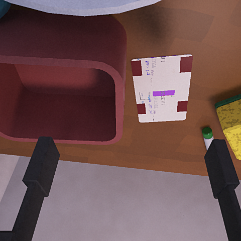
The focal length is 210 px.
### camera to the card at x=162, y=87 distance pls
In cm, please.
20.5

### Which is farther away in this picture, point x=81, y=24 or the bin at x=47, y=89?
bin at x=47, y=89

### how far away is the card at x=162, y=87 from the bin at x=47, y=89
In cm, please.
11.4

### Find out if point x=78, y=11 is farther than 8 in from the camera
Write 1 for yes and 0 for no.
0

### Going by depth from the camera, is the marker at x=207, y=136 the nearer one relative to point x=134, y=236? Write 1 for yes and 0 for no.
1

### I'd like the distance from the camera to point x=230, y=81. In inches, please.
7.7

